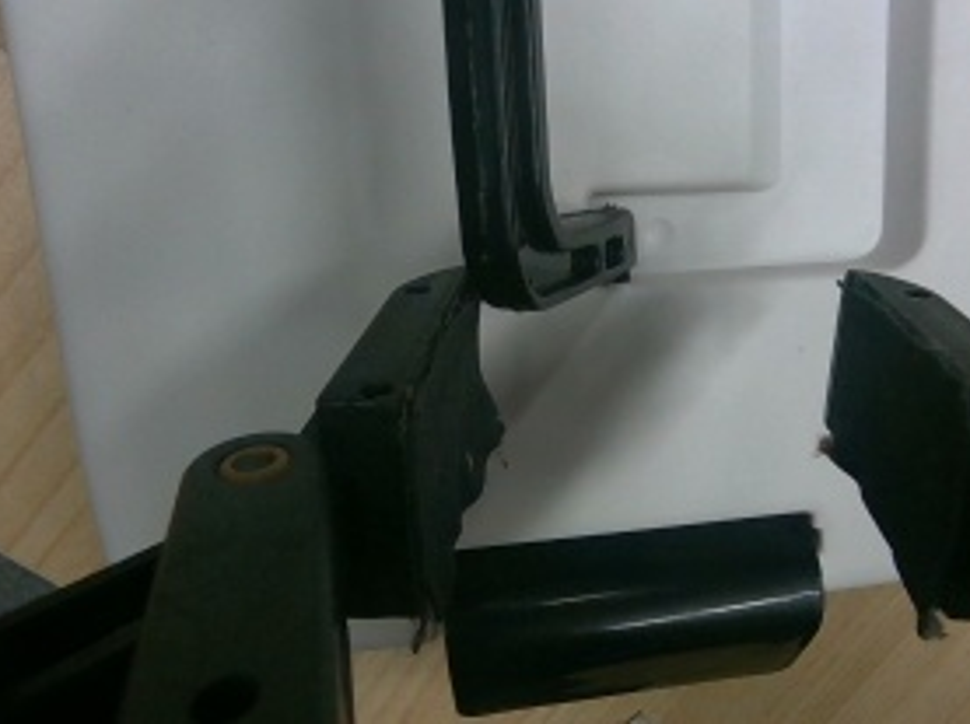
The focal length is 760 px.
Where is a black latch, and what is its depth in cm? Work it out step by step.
Position in the image: (635, 603)
Edge pixels: (448, 636), (822, 583)
Apparent size = √((822 − 448)² + (636 − 583)²) = 378 px
True size ≈ 6.8 cm
Distance from the camera = focal length × true size / apparent size = 760 × 6.8 / 378 = 13.7 cm
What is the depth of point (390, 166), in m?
0.127
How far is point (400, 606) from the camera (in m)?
0.073
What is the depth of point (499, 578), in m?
0.135
